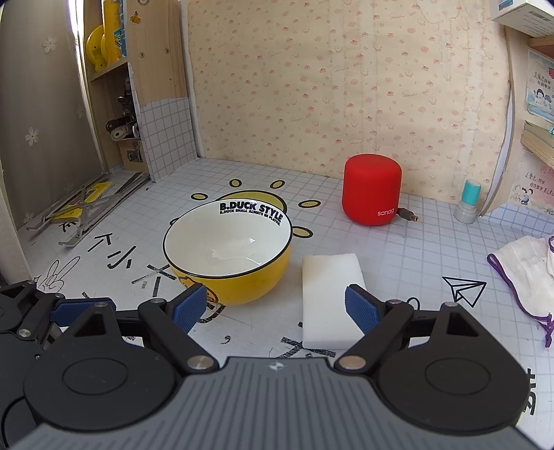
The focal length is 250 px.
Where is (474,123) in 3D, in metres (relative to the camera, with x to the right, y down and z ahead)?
(0.293, -0.152, 0.280)

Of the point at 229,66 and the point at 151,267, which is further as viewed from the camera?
the point at 229,66

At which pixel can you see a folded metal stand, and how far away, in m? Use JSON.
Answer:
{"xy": [82, 205], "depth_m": 0.405}

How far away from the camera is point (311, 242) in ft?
1.03

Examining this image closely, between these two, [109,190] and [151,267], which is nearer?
[151,267]

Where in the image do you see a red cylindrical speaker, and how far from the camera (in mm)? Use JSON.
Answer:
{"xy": [372, 190], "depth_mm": 298}

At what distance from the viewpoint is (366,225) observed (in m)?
0.34

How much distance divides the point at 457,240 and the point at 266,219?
0.26 m

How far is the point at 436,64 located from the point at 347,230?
27.9 cm

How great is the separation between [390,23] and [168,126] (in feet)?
1.47

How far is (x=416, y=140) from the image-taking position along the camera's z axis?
348 millimetres

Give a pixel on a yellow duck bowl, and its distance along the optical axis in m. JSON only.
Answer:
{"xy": [227, 249], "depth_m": 0.267}

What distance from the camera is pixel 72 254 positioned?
301mm

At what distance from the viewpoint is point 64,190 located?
459mm

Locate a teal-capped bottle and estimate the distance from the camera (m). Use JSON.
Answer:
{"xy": [469, 201], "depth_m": 0.308}

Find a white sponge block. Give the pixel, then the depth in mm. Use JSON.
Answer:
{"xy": [329, 287], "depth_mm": 228}

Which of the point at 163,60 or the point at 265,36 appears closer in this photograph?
the point at 265,36

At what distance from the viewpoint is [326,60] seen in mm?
337

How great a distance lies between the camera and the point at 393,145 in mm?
371

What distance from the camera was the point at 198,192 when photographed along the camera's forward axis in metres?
0.43

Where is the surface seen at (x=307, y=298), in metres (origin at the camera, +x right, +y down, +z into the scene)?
(0.026, 0.064, 0.222)

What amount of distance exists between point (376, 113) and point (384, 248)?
21.2 centimetres
